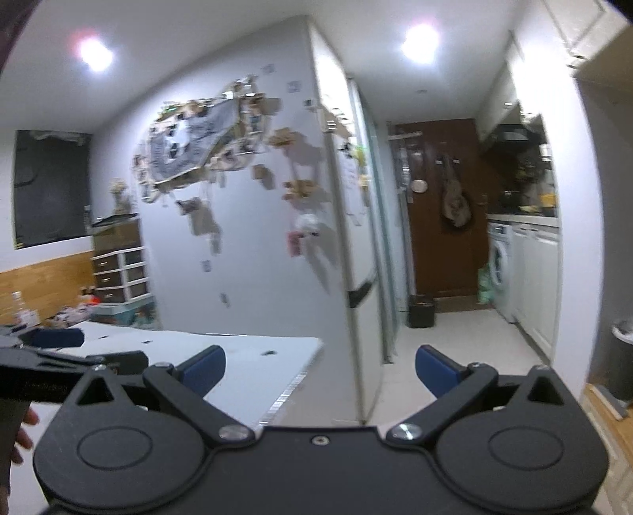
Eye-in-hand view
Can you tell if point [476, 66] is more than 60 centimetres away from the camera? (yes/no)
Yes.
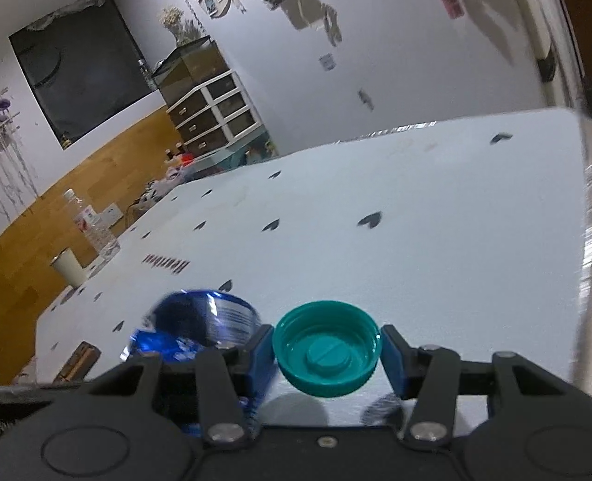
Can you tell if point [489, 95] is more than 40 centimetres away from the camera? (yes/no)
Yes.
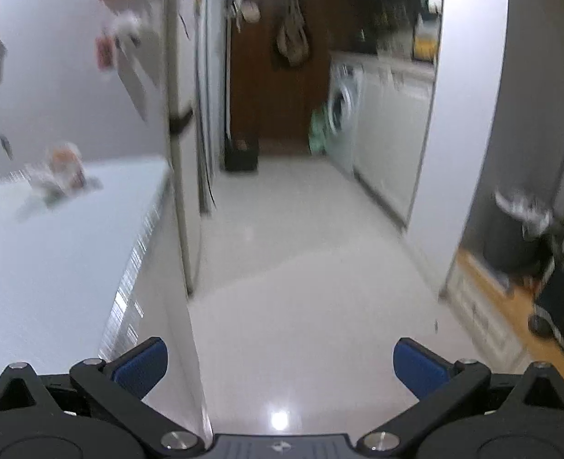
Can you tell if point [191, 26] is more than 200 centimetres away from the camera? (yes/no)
No.
